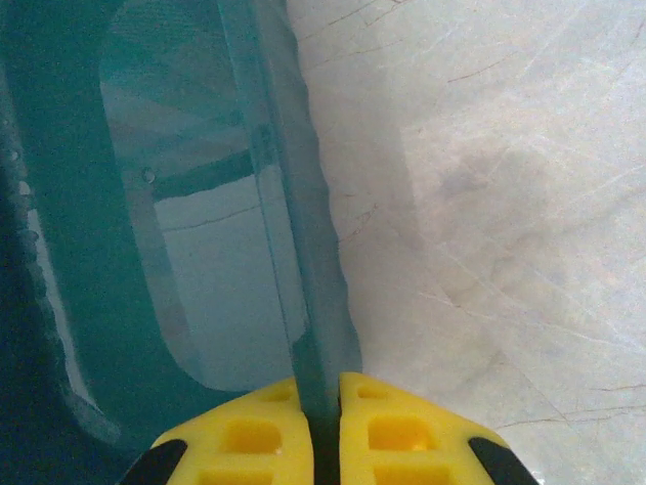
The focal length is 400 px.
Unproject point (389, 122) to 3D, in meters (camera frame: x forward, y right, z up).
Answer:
(0.126, 0.021, 0.038)

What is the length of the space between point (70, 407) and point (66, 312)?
1.60 inches

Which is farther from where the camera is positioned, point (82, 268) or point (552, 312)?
point (82, 268)

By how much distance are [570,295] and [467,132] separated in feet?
0.18

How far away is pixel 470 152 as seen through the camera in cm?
11.9

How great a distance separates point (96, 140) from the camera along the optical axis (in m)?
0.15

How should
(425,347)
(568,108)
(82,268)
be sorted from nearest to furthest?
(568,108)
(425,347)
(82,268)

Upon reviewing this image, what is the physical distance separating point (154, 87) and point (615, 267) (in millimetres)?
155

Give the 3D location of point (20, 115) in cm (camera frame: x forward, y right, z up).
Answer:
(16.7, -12.8, 5.4)

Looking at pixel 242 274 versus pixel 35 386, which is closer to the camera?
pixel 242 274

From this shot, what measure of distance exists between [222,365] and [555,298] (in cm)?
11.1

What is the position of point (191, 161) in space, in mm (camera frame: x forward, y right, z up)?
(139, -45, 28)

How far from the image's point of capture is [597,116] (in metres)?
0.11

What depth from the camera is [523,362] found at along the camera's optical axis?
0.394ft

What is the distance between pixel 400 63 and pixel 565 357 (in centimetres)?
10.0

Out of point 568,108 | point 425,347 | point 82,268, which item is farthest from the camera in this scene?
point 82,268

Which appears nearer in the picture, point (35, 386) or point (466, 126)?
point (466, 126)

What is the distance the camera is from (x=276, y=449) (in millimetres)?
72

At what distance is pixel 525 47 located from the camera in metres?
0.11

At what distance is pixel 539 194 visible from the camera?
0.374 feet

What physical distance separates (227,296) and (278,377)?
0.03 m

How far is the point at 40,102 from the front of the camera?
16.0 centimetres

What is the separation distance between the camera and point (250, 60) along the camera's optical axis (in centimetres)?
7.3
